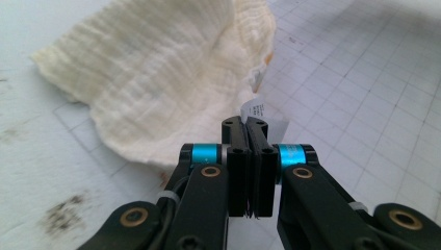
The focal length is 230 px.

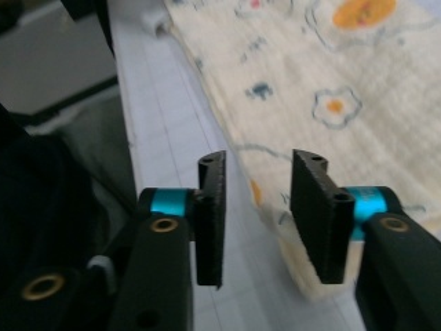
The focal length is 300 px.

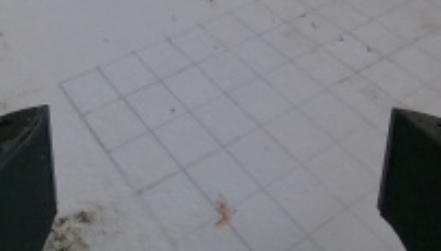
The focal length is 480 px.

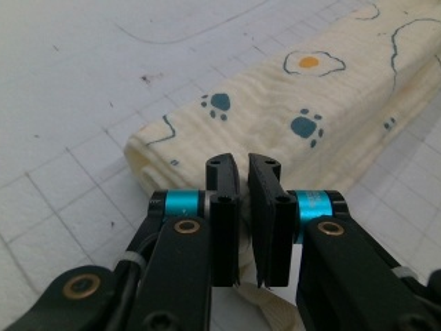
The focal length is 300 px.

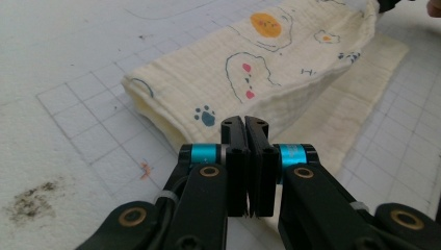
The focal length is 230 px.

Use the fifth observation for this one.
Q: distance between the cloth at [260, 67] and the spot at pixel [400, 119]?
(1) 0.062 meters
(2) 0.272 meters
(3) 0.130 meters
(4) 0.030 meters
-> (3)
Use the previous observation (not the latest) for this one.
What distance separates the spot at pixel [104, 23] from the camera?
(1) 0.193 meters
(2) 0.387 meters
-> (1)
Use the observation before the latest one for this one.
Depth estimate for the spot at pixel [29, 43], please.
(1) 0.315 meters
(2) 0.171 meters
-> (2)
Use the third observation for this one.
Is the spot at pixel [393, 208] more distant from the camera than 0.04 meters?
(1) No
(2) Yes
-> (2)
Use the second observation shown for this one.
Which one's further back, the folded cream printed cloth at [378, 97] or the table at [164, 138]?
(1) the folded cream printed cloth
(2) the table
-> (2)
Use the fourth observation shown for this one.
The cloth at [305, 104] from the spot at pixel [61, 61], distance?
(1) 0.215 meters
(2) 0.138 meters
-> (2)
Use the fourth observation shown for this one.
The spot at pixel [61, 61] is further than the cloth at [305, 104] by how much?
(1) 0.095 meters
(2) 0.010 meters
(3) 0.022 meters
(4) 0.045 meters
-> (4)
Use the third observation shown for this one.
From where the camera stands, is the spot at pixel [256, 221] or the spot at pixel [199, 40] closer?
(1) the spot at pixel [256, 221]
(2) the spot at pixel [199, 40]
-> (1)
